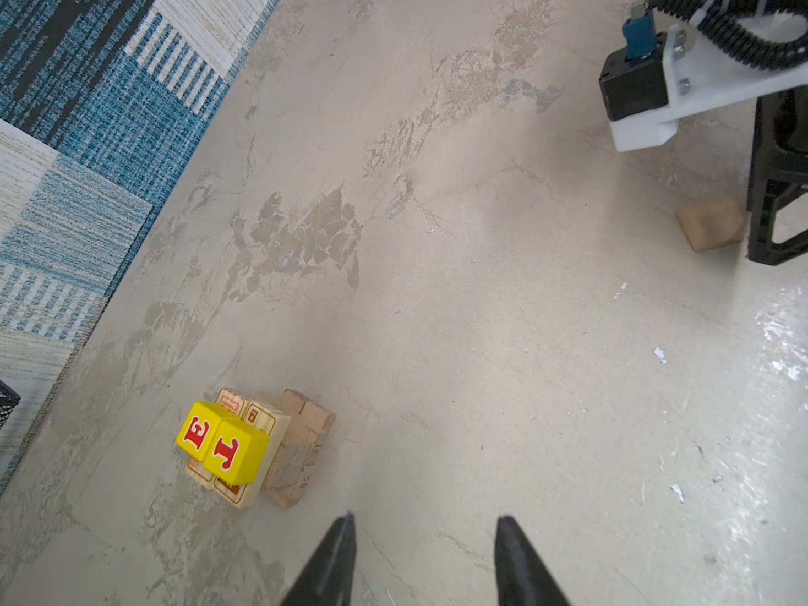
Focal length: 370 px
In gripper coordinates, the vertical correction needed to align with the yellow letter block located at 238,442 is 10.3 centimeters down.
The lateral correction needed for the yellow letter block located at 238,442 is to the left.
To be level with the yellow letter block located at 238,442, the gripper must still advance 11.3 centimeters.
